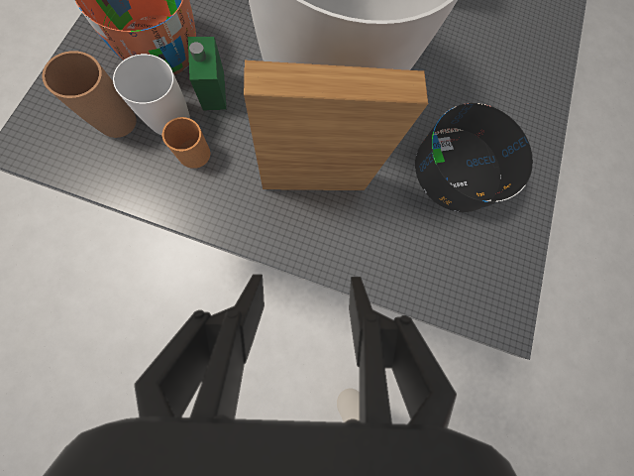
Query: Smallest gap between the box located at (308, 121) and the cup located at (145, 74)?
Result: 0.12 metres
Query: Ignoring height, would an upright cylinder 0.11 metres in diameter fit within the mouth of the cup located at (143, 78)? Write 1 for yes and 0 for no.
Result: 0
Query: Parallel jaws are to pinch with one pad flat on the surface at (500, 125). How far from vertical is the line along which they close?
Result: 87°
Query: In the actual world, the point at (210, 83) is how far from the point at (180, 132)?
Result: 0.08 metres
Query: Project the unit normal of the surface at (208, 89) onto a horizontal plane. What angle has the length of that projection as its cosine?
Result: 0°
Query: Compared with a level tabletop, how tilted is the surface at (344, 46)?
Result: 88°
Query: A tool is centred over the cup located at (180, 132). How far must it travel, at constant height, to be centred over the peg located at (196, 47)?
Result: 0.11 metres
